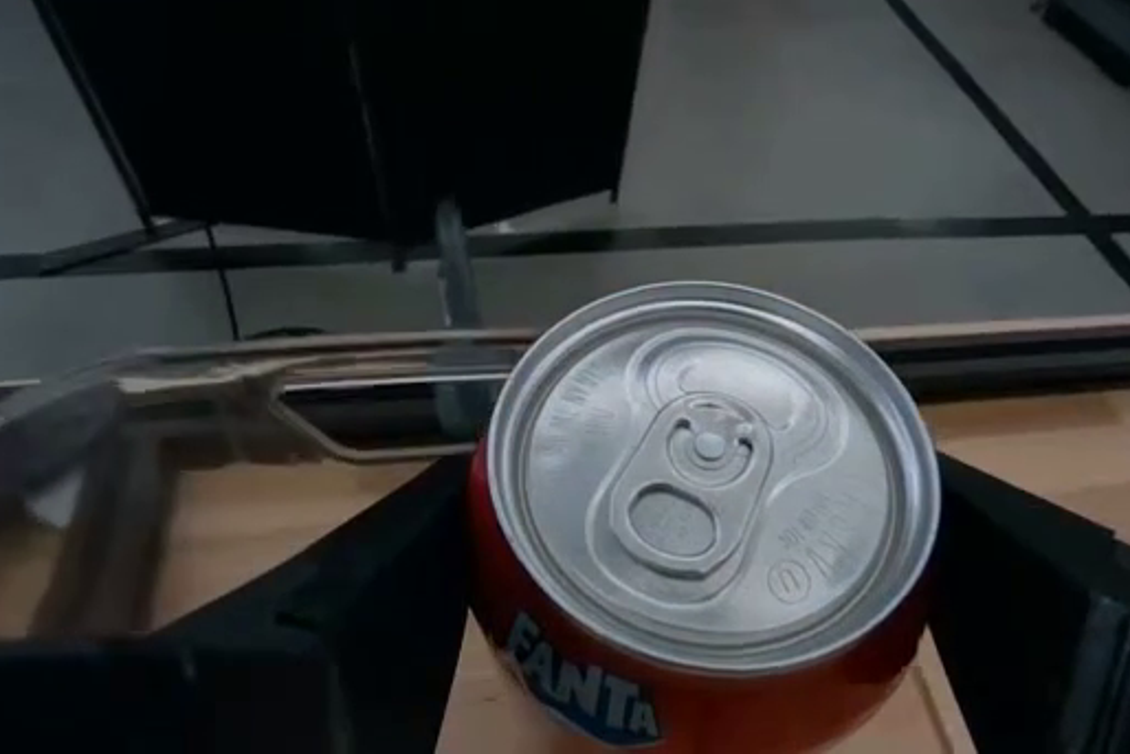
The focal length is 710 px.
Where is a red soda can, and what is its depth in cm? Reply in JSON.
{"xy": [702, 480], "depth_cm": 8.5}
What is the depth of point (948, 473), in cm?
9.4
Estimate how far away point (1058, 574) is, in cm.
6.7
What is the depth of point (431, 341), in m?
0.259
